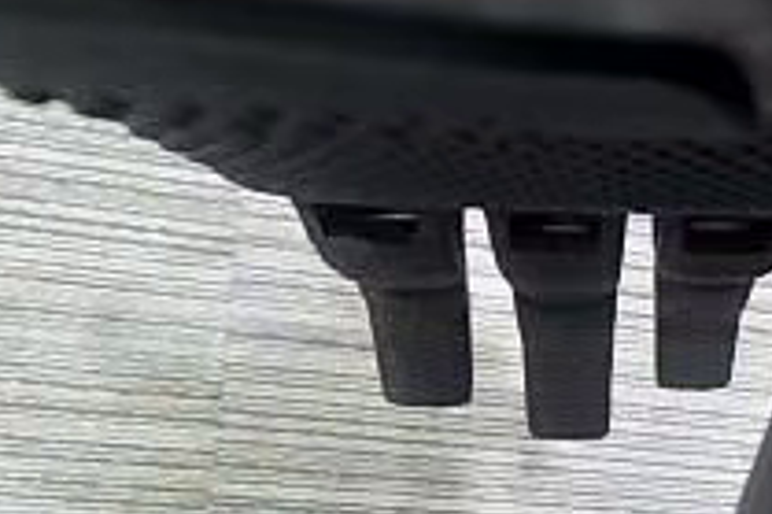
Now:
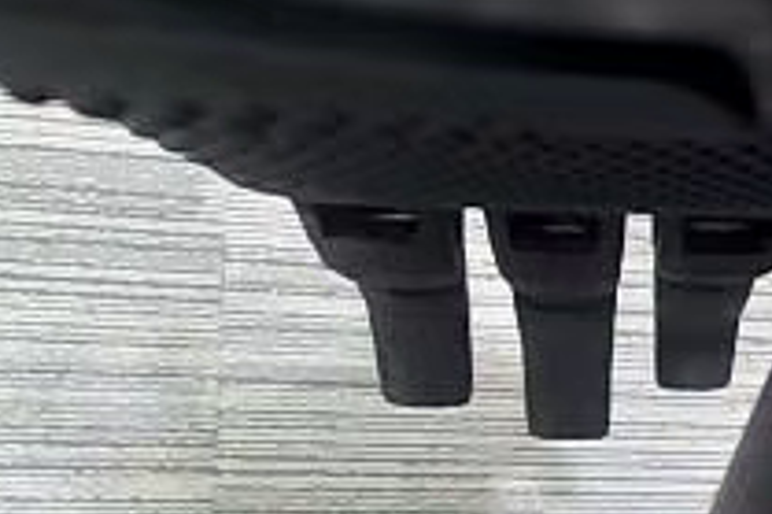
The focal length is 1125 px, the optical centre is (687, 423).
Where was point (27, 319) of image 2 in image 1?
[38, 258]
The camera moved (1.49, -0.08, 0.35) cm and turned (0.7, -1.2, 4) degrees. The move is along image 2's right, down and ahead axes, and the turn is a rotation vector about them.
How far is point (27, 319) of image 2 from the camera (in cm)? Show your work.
Same point in image 1: (38, 258)
Lens distortion: small
Without the rotation = (38, 258) rotated by (-0.7, 1.2, -4) degrees = (61, 318)
Disparity in x = 61 − 27 = 34 px
Pixels from centre = 61 − 687 = -626 px
Depth = (focal length × move right − pixels from centre × move ahead) ÷ disparity = (1125 × 1.49 − (-626) × 0.35) ÷ 34 = (1676.25 − (-219.1)) ÷ 34 = 1895.35 ÷ 34 = 55.7 cm
